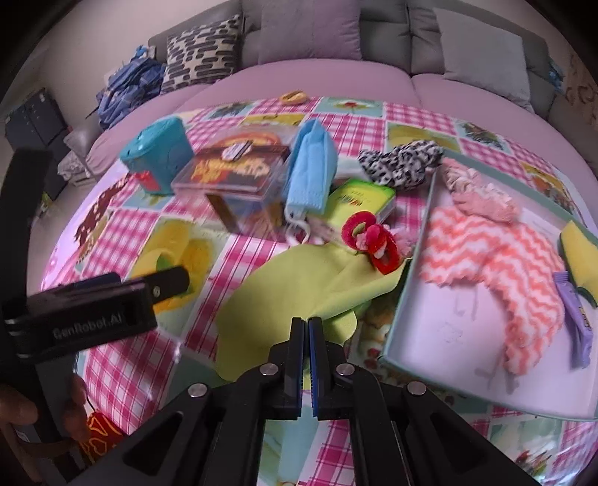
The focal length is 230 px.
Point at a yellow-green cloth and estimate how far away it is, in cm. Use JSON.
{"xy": [295, 287], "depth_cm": 14.9}
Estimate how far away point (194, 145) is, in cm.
32.3
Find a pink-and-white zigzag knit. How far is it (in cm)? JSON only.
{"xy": [496, 269], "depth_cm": 12.8}
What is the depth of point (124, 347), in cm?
15.8
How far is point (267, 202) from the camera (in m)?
0.160
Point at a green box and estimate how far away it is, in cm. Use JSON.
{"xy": [358, 202], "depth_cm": 16.7}
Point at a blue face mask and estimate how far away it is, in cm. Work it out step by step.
Position in the image: (310, 168)
Edge pixels: (286, 168), (332, 182)
Apparent span = √((332 − 286)² + (182 − 168)²) = 48 px
Actual span ≈ 3.6 cm
Depth = focal length × actual span / apparent span = 230 × 3.6 / 48 = 17.2 cm
